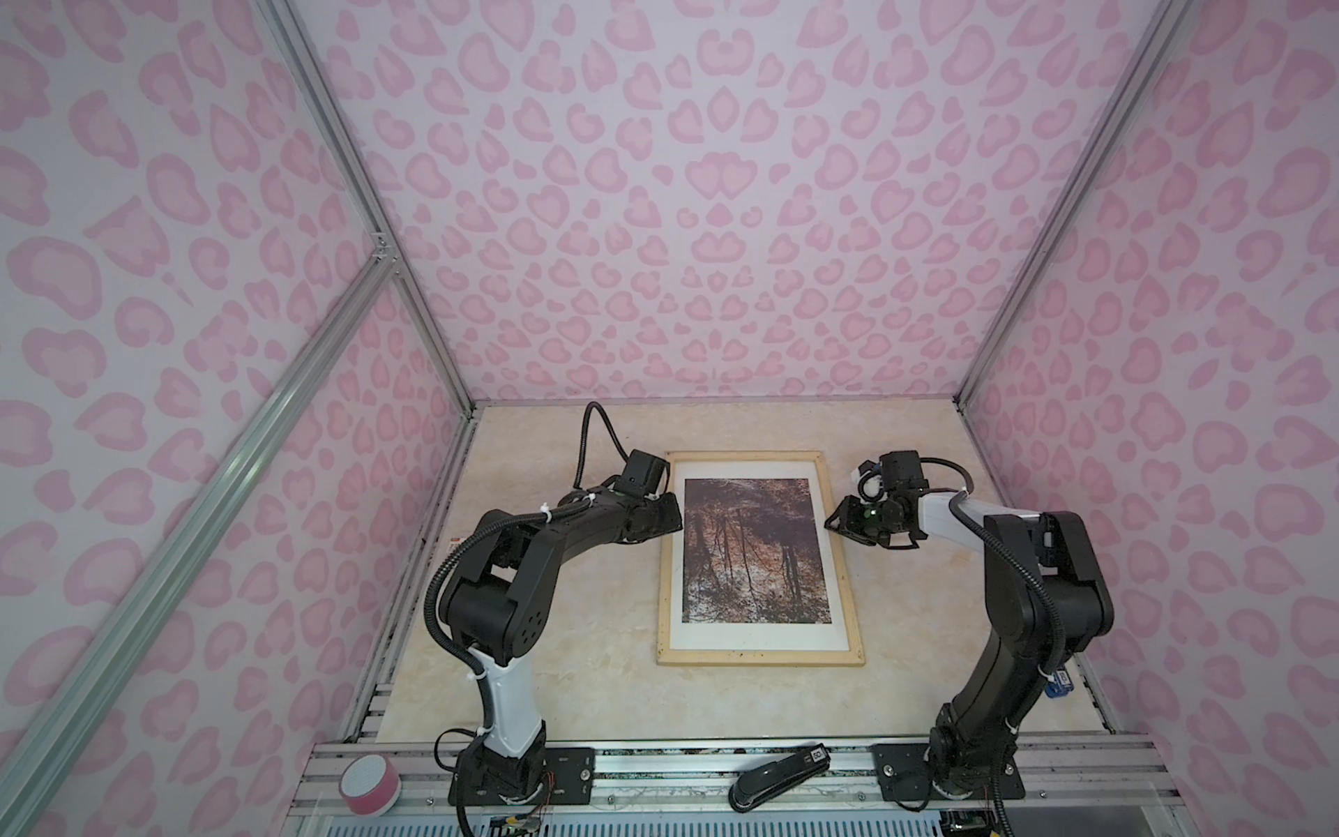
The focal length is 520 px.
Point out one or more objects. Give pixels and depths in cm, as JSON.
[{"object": "aluminium mounting rail", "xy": [353, 786], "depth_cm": 68.9}, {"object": "pink white tape roll", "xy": [370, 784], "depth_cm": 69.1}, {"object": "black stapler", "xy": [761, 782], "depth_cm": 69.5}]
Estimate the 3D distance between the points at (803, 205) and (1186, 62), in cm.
52.8
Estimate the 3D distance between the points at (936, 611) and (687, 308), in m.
0.739
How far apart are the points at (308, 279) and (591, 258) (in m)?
0.451
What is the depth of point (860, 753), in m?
0.773
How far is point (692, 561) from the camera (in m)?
0.952
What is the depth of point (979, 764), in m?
0.657
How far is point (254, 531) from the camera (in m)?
0.682
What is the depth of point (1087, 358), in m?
0.904
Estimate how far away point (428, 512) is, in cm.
109.7
